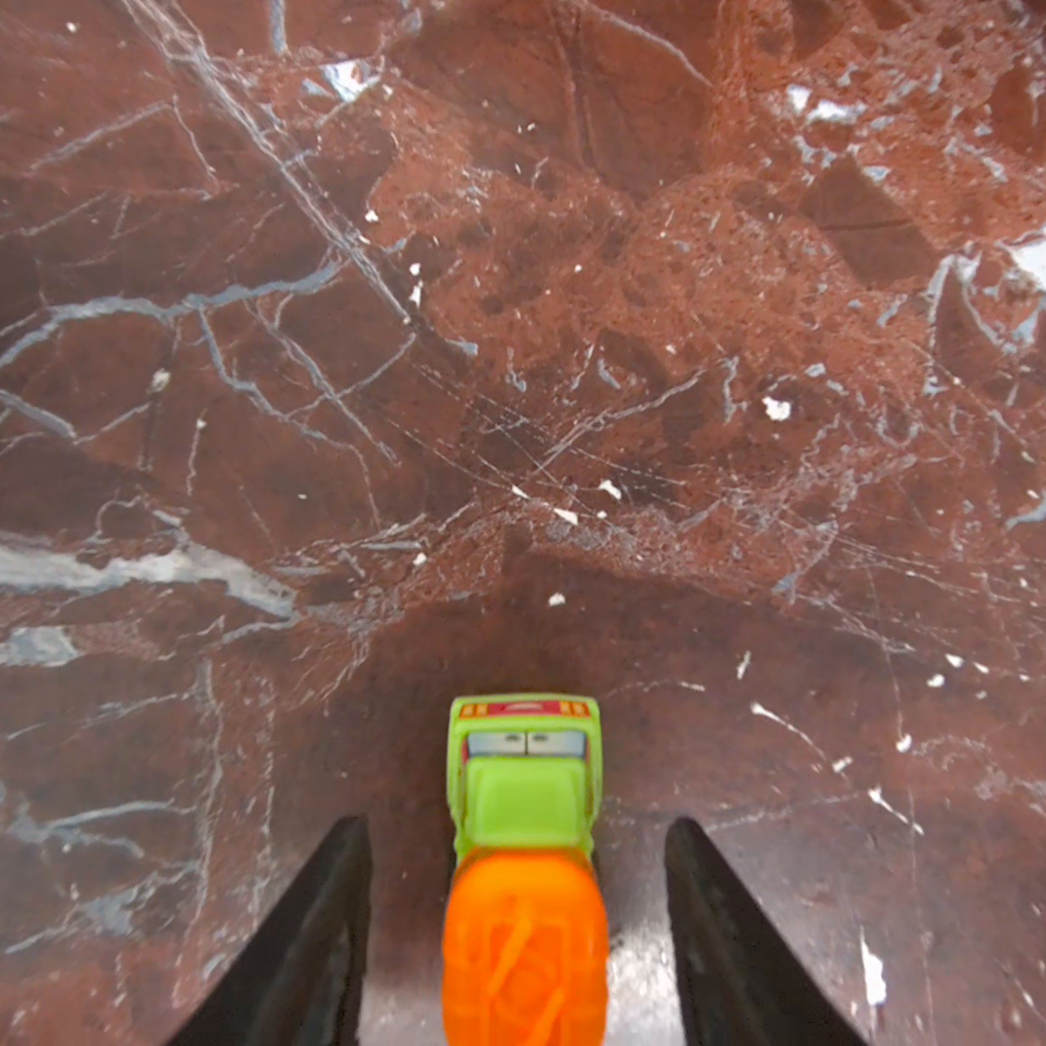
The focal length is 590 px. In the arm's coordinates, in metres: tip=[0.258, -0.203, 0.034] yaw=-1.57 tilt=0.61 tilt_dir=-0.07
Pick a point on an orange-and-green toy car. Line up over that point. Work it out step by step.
Orange-and-green toy car: pixel (526, 915)
Going straight down, the gripper lands at: (519, 860)
Gap right in the image: about 0.000 m
Gap up in the image: about -0.005 m
Image right, in the arm's axes = (cos(yaw), sin(yaw)) = (cos(-1.57), sin(-1.57)) = (0.001, -1.000)
Image up, in the arm's axes = (-sin(yaw), cos(yaw)) = (1.000, 0.001)
Move = gap right * image right + gap up * image up = 0.000 * (0.001, -1.000) + (-0.005) * (1.000, 0.001) = (-0.005, 0.000) m
New position = tip + move = (0.258, -0.203) + (-0.005, 0.000) = (0.253, -0.203) m
Length of the move = sqrt((-0.005)^2 + 0.000^2) = 0.005 m
Lined up already (within 0.02 m)? 0.005 < 0.02, so yes
